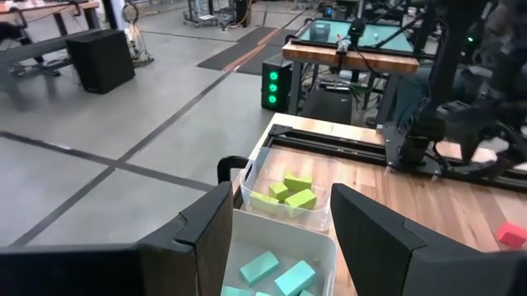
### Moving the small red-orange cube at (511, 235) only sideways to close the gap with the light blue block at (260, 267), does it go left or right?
Left

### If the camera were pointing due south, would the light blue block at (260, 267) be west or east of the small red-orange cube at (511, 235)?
East

